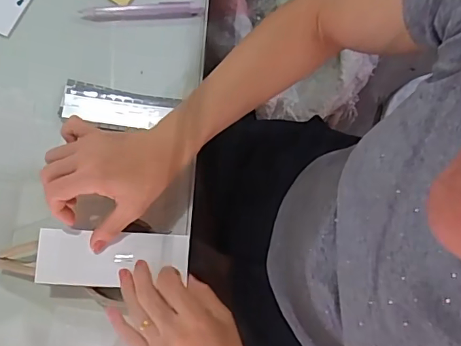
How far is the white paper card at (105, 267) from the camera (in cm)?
45.8
